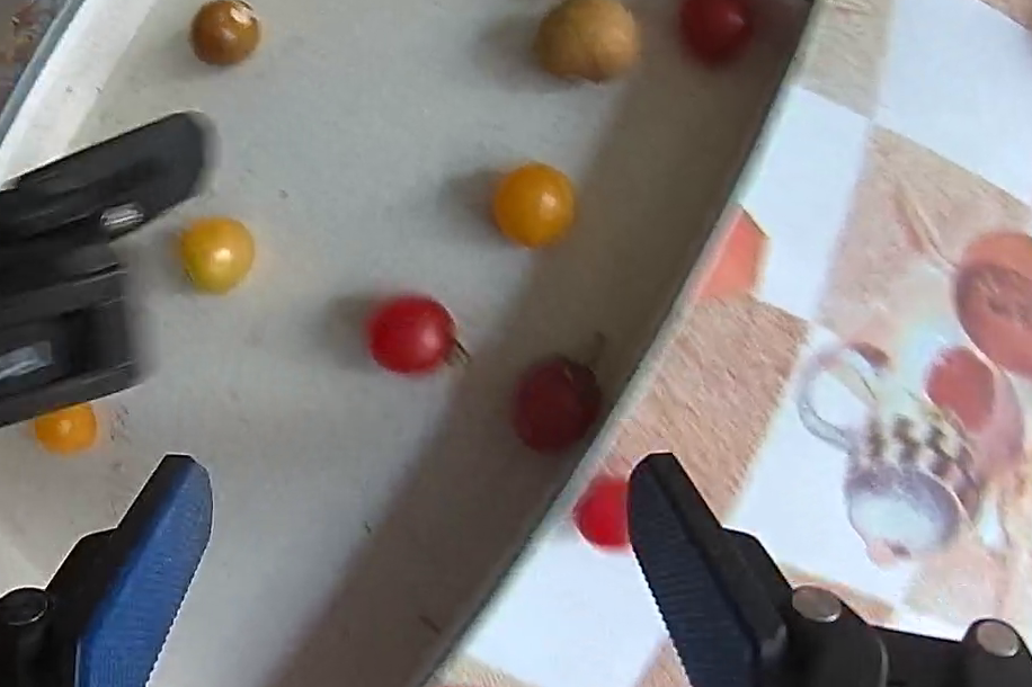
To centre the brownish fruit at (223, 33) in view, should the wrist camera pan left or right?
left
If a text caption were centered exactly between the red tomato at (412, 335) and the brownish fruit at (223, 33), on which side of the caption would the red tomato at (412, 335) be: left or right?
right
